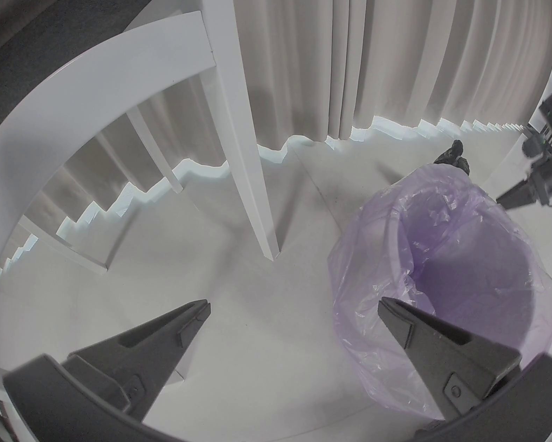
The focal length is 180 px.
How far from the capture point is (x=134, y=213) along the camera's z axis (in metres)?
0.51

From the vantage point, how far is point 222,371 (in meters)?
0.27

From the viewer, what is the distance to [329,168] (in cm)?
52.6

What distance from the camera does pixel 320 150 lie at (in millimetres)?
576

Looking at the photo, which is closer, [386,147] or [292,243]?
[292,243]

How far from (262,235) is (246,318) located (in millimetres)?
171

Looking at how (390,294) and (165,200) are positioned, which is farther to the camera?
(165,200)

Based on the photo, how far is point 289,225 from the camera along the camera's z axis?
1.413 ft

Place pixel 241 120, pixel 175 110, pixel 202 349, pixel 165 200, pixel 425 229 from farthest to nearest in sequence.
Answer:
1. pixel 165 200
2. pixel 175 110
3. pixel 202 349
4. pixel 425 229
5. pixel 241 120

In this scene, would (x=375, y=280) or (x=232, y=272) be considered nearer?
(x=375, y=280)

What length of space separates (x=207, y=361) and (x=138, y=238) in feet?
1.23

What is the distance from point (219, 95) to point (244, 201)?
13.5 cm

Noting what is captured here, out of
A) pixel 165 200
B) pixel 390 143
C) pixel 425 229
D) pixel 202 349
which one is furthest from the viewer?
pixel 390 143

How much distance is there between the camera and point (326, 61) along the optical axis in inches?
13.49

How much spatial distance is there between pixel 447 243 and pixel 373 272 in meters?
0.20

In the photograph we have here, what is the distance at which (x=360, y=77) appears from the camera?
1.437 ft

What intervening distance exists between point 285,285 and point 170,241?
31.4cm

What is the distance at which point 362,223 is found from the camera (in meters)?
0.16

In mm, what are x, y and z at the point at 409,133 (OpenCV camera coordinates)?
(580, -379, 615)

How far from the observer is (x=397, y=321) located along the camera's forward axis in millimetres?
65

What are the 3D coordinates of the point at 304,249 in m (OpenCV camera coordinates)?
(0.064, 0.062, 0.394)

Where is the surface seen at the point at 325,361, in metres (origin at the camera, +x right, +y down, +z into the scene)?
(0.085, 0.253, 0.269)

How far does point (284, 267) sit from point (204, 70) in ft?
1.15
